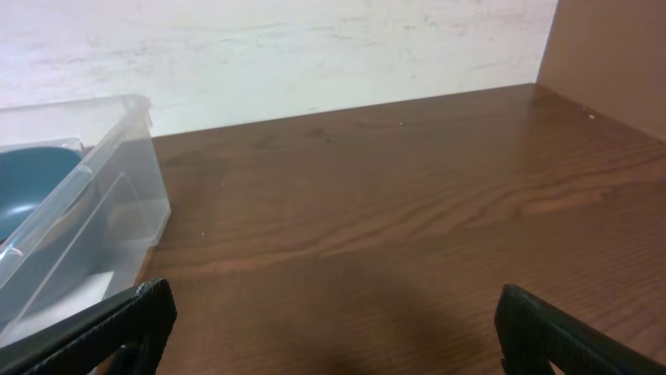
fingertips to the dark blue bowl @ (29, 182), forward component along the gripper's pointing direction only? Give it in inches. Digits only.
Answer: 9.7
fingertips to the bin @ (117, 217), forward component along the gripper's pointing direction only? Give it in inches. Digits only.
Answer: 7.0
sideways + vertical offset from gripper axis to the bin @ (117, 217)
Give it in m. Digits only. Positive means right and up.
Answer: (-0.184, -0.073)
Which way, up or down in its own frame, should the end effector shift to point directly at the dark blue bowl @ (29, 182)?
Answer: down
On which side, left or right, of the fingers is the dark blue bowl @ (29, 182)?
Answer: left
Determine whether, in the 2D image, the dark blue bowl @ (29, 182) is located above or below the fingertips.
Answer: above
